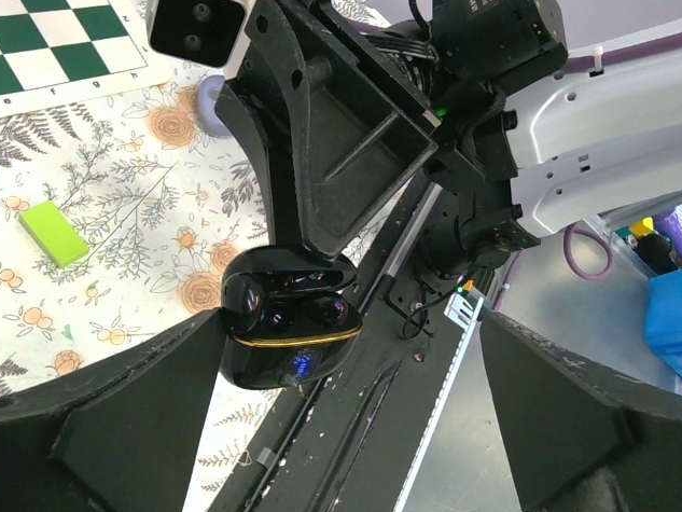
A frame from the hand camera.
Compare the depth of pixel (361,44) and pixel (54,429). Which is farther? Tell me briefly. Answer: Pixel (361,44) is farther.
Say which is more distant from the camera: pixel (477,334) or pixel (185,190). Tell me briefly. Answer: Pixel (477,334), I'd say.
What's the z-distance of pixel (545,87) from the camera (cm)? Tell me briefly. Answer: Looks like 29.8 cm.
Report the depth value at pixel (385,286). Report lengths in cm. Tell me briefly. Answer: Roughly 50.8 cm.
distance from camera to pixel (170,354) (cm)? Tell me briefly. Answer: Depth: 10.7 cm.
